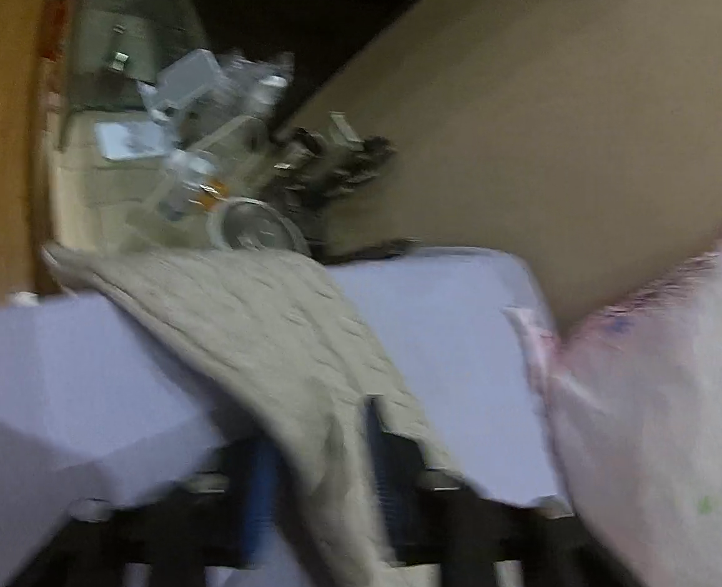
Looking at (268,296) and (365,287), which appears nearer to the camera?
(268,296)

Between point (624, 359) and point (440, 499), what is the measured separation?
353 millimetres

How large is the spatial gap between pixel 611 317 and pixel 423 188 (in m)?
0.403

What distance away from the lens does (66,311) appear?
0.078 meters

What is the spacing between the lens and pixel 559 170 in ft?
1.710

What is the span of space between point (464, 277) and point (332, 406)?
0.178m

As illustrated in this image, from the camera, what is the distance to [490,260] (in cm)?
32.9

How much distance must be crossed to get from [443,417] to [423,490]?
4.36 inches

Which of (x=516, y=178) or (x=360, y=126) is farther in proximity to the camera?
(x=360, y=126)

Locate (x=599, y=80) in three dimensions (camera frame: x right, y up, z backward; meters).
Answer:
(0.389, 0.341, -0.455)

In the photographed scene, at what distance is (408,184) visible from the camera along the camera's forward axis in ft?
2.248

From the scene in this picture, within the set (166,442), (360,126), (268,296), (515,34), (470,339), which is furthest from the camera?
(360,126)

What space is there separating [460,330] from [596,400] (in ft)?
0.665

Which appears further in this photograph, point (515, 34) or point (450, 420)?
point (515, 34)

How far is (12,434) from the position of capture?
56 millimetres

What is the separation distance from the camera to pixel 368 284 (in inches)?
6.98

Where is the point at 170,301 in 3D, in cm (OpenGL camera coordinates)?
(-5.0, -0.2, -9.3)

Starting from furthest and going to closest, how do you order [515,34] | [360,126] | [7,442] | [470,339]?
[360,126]
[515,34]
[470,339]
[7,442]

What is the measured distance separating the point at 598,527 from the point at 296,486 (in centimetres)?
33.5

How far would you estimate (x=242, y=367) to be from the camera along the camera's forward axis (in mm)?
98

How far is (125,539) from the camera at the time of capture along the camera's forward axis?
0.054 meters

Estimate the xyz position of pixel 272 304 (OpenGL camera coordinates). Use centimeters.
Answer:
(-2.8, -0.3, -11.9)

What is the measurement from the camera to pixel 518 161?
56.0 cm
